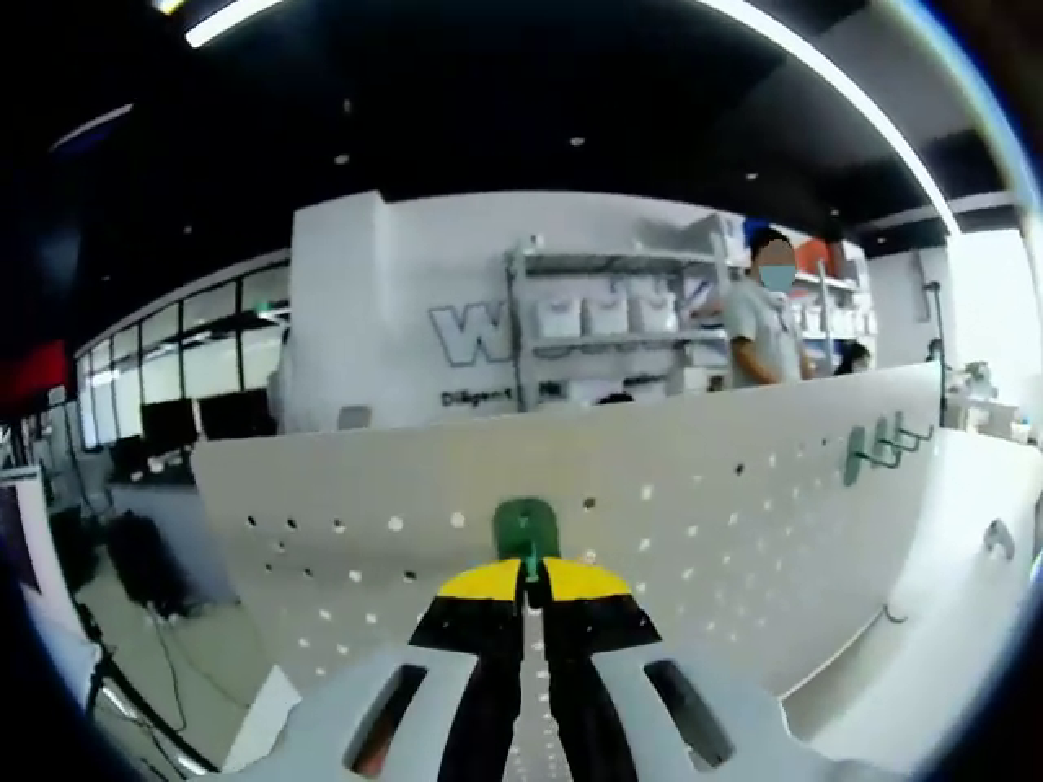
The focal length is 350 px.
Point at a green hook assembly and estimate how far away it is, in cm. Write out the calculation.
Pixel: (525, 528)
Edge pixels: (496, 544), (558, 536)
Apparent size = sqrt((558 - 496)^2 + (544 - 536)^2) = 63 px
Actual size: about 2.4 cm
Depth = focal length * actual size / apparent size = 350 * 2.4 / 63 = 13.3 cm
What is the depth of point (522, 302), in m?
2.005
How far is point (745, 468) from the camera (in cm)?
14.2
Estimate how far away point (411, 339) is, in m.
2.473
